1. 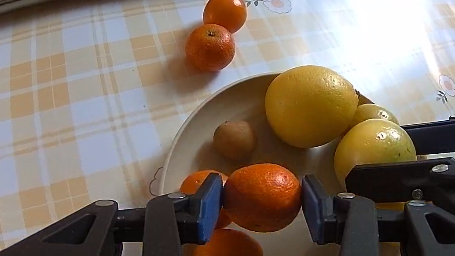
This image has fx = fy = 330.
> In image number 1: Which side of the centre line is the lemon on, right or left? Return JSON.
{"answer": "right"}
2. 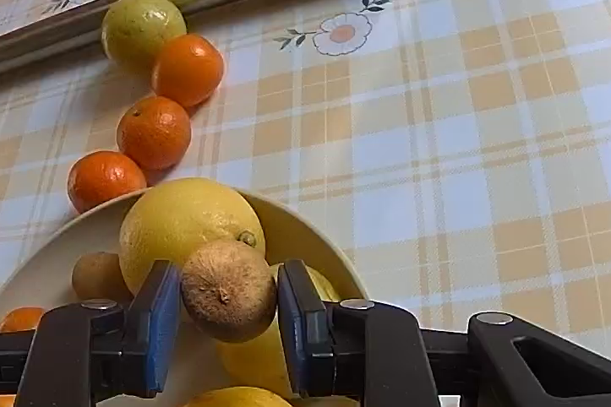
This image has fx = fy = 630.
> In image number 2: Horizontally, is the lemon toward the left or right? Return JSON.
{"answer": "left"}
